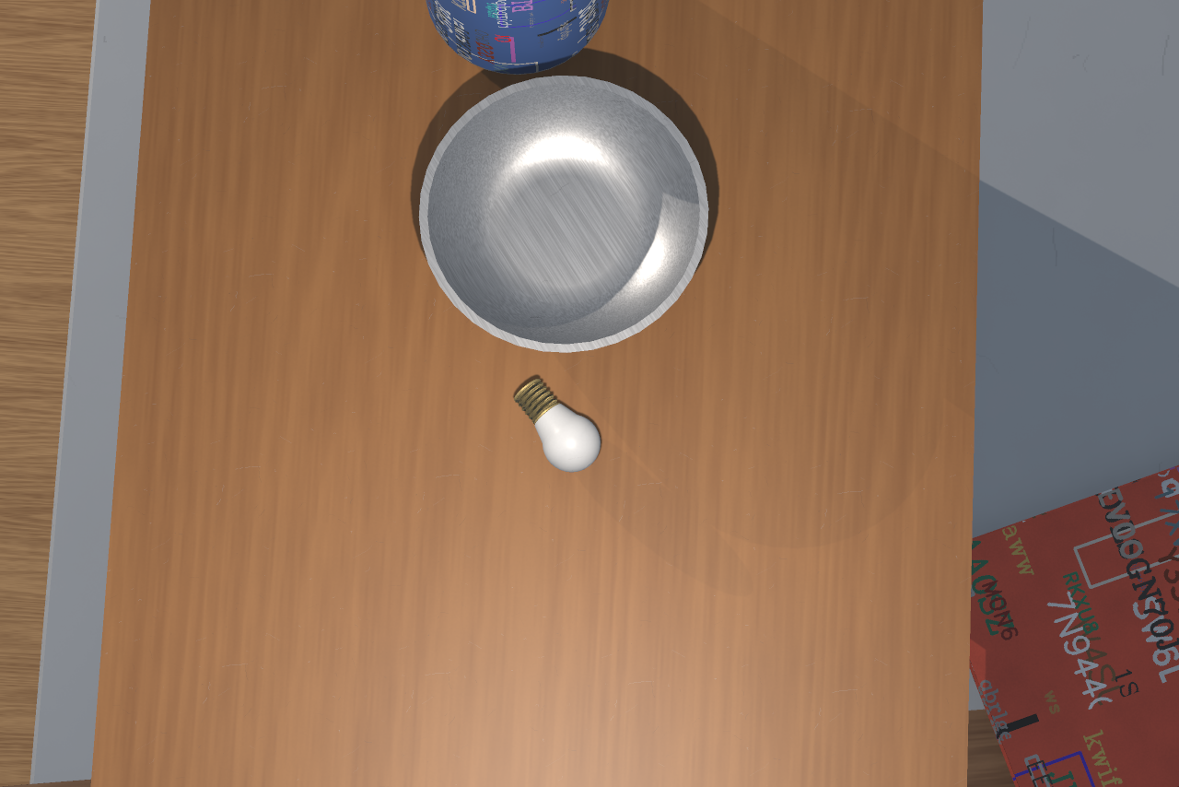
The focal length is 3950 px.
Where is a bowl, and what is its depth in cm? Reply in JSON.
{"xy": [564, 214], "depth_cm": 138.8}
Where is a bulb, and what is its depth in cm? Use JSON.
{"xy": [559, 428], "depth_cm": 135.3}
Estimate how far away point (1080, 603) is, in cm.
175.2
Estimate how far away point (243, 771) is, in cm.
134.3
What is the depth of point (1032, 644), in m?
1.747
